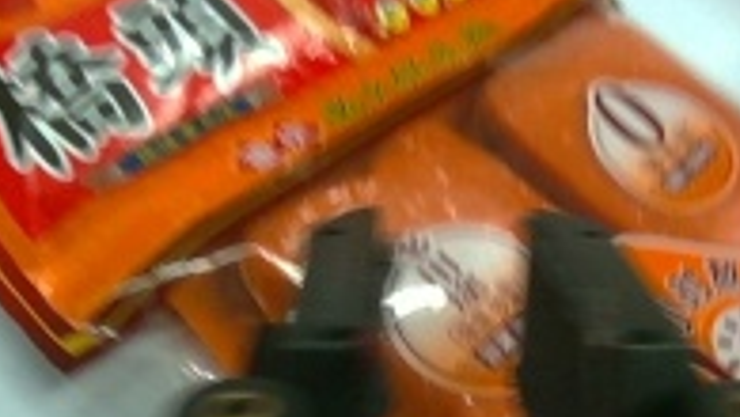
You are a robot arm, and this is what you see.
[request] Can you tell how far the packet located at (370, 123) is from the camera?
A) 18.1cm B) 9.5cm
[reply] A) 18.1cm
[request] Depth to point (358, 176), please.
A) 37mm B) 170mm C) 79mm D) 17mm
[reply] B) 170mm
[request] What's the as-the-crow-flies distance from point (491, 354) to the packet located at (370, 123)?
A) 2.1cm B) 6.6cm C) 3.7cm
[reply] B) 6.6cm
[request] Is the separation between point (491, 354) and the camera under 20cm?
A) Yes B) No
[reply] A) Yes
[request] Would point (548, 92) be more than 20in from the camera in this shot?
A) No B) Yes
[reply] A) No
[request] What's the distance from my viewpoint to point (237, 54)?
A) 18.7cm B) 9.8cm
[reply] A) 18.7cm
